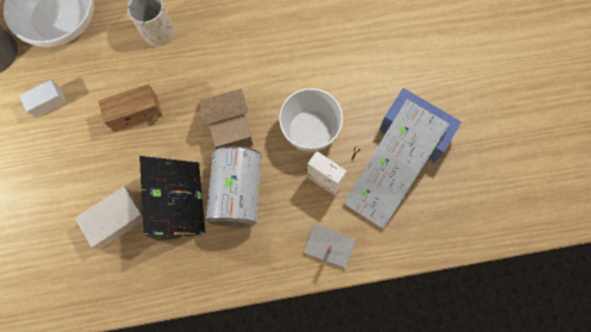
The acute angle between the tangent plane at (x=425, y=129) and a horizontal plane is 27°.
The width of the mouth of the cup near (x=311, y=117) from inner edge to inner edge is 9.1 centimetres.
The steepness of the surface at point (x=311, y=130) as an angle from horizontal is 0°.
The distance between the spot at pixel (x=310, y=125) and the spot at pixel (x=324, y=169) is 12.6 centimetres.
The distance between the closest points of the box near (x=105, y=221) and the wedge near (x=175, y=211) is 1.5 centimetres.
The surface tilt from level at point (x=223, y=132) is 0°.
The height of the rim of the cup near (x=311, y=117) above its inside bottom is 6.2 centimetres.
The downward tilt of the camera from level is 76°.
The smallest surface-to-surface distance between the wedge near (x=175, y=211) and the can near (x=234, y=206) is 2.2 centimetres.
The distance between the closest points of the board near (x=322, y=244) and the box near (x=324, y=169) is 5.3 centimetres.
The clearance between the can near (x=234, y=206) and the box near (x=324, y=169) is 7.1 centimetres.
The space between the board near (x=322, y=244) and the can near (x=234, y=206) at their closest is 8.2 centimetres.
